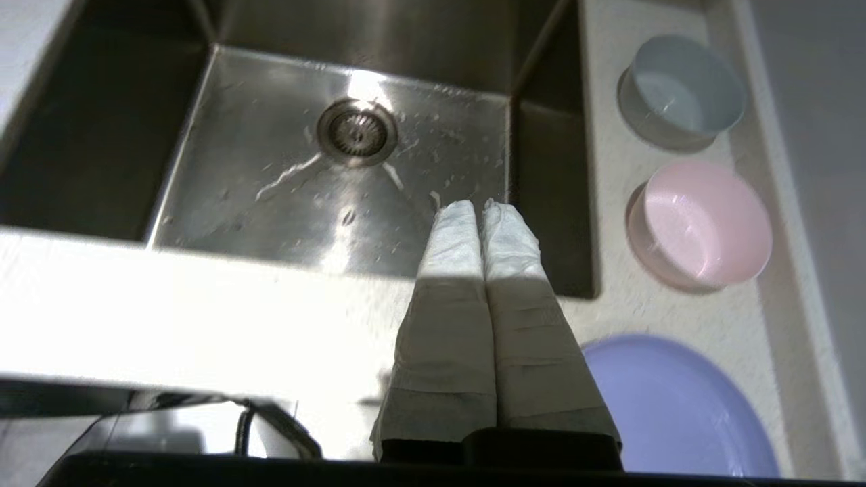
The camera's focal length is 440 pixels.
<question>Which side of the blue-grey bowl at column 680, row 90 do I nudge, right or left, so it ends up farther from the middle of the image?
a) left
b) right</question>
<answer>a</answer>
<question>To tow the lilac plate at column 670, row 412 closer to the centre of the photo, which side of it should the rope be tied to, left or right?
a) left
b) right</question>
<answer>a</answer>
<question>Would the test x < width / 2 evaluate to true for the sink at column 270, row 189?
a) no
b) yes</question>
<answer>b</answer>
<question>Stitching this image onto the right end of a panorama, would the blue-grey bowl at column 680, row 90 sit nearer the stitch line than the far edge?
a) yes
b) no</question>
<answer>b</answer>
